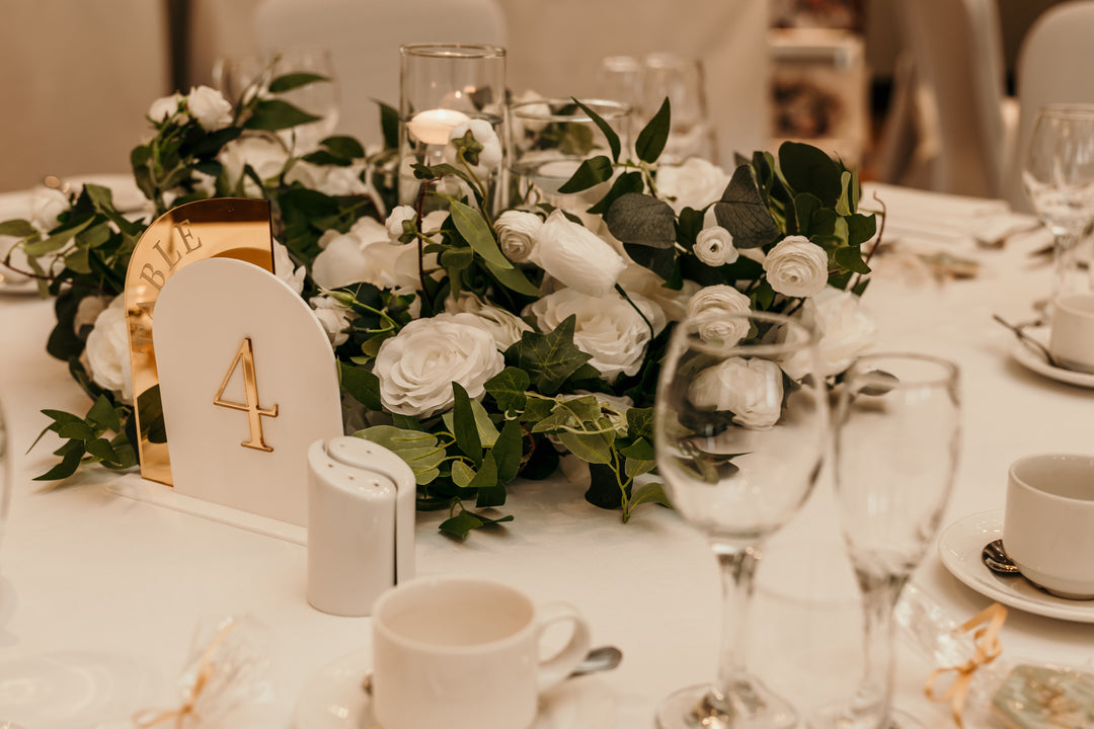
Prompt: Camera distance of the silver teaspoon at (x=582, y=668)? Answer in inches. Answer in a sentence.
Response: In camera coordinates, the silver teaspoon at (x=582, y=668) has a depth of 30.1 inches.

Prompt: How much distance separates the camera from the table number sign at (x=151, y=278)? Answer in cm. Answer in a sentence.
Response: The camera sees the table number sign at (x=151, y=278) at a depth of 98.4 centimetres.

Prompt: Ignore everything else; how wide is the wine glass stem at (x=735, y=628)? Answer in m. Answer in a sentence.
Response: The real width of the wine glass stem at (x=735, y=628) is roughly 0.011 metres.

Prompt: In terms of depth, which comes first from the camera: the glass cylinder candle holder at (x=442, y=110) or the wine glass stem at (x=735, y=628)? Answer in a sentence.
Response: Comparing the glass cylinder candle holder at (x=442, y=110) and the wine glass stem at (x=735, y=628), the smaller distance from the camera belongs to the wine glass stem.

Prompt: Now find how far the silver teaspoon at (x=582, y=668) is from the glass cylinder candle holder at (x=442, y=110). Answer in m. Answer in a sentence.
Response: The distance of the glass cylinder candle holder at (x=442, y=110) from the silver teaspoon at (x=582, y=668) is about 0.425 metres.

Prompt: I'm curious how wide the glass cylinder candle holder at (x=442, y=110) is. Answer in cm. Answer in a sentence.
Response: The breadth of the glass cylinder candle holder at (x=442, y=110) is about 6.7 centimetres.

